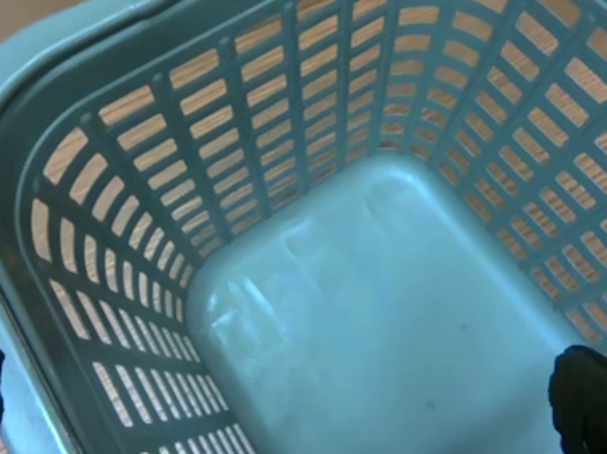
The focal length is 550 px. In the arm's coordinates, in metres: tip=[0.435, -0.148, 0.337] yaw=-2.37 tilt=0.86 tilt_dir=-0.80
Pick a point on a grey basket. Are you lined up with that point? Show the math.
Grey basket: pixel (346, 275)
Spot straight below the gripper: (293, 408)
Gap right in the image ≈ 0.041 m
Gap up in the image ≈ 0.095 m
Image right, in the arm's axes = (cos(yaw), sin(yaw)) = (cos(-2.37), sin(-2.37)) = (-0.717, -0.697)
Image up, in the arm's axes = (-sin(yaw), cos(yaw)) = (0.697, -0.717)
Move = gap right × image right + gap up × image up = 0.041 × (-0.717, -0.697) + 0.095 × (0.697, -0.717) = (0.037, -0.097) m
Goal = tip + move = (0.435, -0.148) + (0.037, -0.097) = (0.472, -0.245) m
Distance to move = √(0.037² + (-0.097)²) = 0.104 m
Lined up (within 0.02 m)? 0.104 ≥ 0.02, so no
